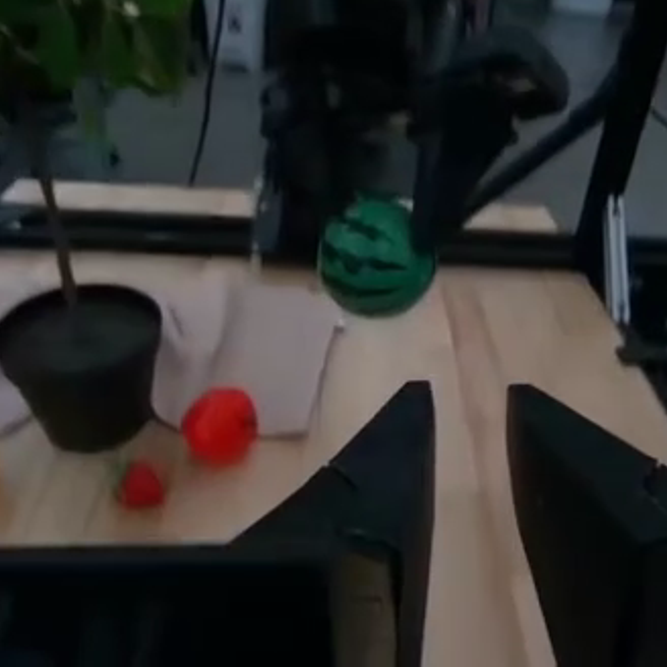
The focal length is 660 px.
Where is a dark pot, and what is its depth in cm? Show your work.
Position in the image: (74, 352)
Opposite edges: (75, 310), (75, 450)
Span in the image = 450 - 310 = 140 px
Physical span: about 11.0 cm
Depth = focal length * physical span / span in the image = 660 * 11.0 / 140 = 51.9 cm
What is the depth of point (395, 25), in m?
0.320
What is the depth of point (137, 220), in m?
0.815
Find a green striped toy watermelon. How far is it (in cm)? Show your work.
Position in the image: (377, 277)
Opposite edges: (346, 211), (400, 311)
Span in the image = sqrt((400 - 346)^2 + (311 - 211)^2) = 114 px
Physical span: about 5.7 cm
Depth = focal length * physical span / span in the image = 660 * 5.7 / 114 = 33.0 cm
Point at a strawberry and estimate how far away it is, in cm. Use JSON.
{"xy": [137, 493], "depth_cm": 48.0}
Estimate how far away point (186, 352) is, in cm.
60.8
